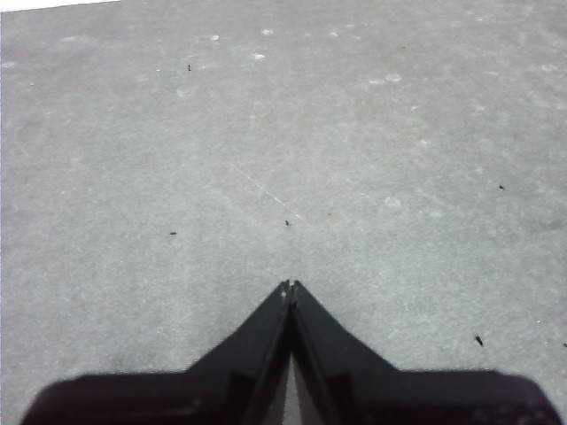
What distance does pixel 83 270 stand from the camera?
0.776ft

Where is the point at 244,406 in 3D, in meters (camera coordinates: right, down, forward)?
(-0.007, 0.032, 0.066)

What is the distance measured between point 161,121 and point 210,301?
0.662 feet

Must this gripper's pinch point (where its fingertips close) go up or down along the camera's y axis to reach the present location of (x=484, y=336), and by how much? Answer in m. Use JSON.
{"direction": "down", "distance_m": 0.033}

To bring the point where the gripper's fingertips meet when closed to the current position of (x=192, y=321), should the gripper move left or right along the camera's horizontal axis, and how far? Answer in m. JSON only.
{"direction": "left", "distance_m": 0.050}

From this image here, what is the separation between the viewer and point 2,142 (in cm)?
34.2

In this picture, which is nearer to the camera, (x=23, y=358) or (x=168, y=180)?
(x=23, y=358)

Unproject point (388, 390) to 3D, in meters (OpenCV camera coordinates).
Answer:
(0.013, 0.024, 0.054)

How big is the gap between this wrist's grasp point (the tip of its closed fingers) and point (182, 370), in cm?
8.7

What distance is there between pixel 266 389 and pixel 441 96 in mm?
347

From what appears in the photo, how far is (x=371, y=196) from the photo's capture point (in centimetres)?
27.3

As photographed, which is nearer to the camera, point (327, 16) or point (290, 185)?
point (290, 185)

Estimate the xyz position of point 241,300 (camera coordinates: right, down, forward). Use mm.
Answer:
(-26, 47, 217)

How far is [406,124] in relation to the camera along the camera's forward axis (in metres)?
0.34

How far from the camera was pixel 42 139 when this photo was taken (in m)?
0.34

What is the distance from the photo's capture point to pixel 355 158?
30.5cm

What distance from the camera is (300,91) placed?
387 millimetres

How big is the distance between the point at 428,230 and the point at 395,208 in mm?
26

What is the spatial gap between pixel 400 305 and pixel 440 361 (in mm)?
33

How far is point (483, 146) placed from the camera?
0.31 m

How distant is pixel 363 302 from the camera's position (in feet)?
0.70

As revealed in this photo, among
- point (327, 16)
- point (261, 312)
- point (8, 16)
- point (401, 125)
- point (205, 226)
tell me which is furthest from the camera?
point (8, 16)

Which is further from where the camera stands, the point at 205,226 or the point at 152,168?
the point at 152,168

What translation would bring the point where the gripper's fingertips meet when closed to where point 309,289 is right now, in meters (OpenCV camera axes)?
(0.011, 0.015, 0.088)

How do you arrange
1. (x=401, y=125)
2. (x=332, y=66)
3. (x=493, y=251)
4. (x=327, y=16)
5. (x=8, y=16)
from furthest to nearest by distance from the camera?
1. (x=8, y=16)
2. (x=327, y=16)
3. (x=332, y=66)
4. (x=401, y=125)
5. (x=493, y=251)

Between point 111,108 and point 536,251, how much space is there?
0.36 m

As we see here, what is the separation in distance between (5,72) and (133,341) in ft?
1.34
